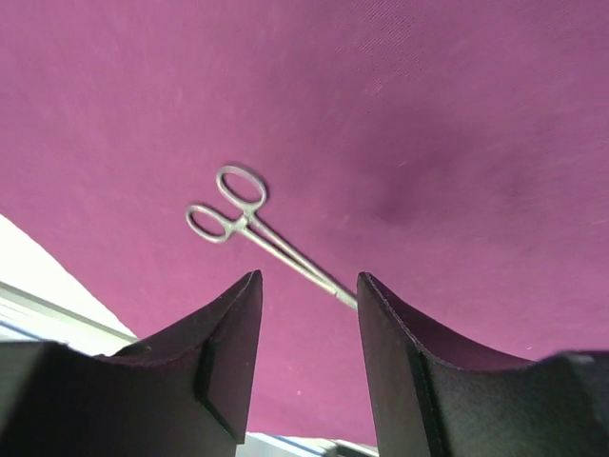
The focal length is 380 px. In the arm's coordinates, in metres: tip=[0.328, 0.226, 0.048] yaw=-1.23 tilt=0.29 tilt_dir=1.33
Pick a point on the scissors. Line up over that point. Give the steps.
Scissors: at (269, 242)
Where the gripper would land: (328, 221)
Gap right in the image ≈ -0.031 m
Gap up in the image ≈ -0.021 m
Image right, in the arm's axes = (cos(yaw), sin(yaw)) = (cos(-1.23), sin(-1.23)) = (0.334, -0.942)
Image up, in the arm's axes = (-sin(yaw), cos(yaw)) = (0.942, 0.334)
Move = gap right * image right + gap up * image up = -0.031 * (0.334, -0.942) + (-0.021) * (0.942, 0.334) = (-0.030, 0.022) m
Goal = tip + move = (0.328, 0.226) + (-0.030, 0.022) = (0.298, 0.248) m
Distance to move = sqrt((-0.030)^2 + 0.022^2) = 0.037 m
Lined up before moving (within 0.02 m)? 0.037 >= 0.02, so no
